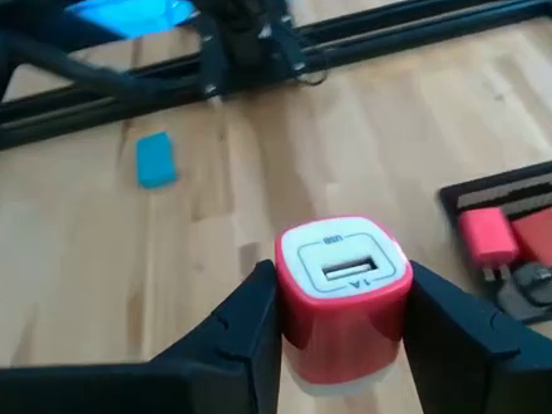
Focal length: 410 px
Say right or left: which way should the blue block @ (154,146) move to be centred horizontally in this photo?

Right.

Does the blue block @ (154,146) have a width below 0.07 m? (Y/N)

Y.

